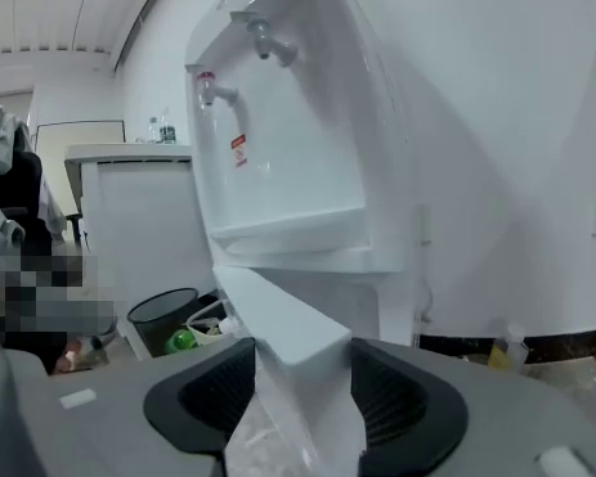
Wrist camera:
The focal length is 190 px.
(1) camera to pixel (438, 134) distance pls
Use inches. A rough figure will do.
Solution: It's about 11 inches away.
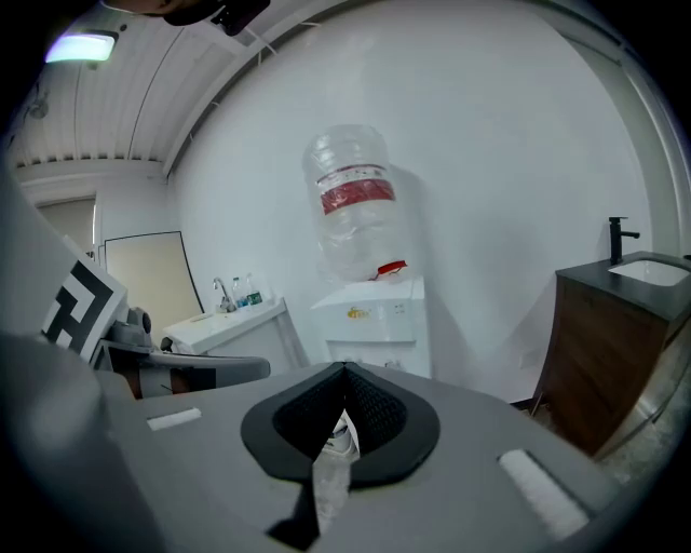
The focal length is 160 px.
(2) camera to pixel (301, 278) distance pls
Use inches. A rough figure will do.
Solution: It's about 28 inches away.
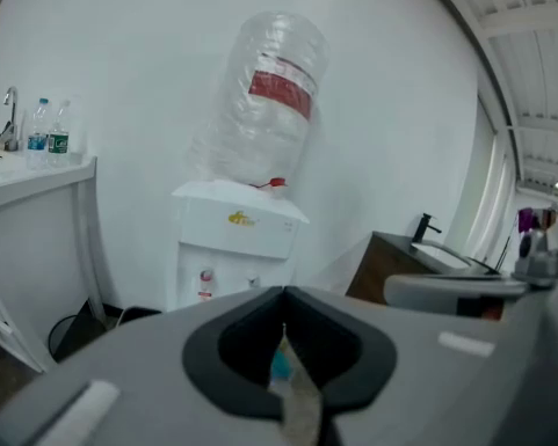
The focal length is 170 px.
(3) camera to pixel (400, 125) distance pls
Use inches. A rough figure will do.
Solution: It's about 25 inches away.
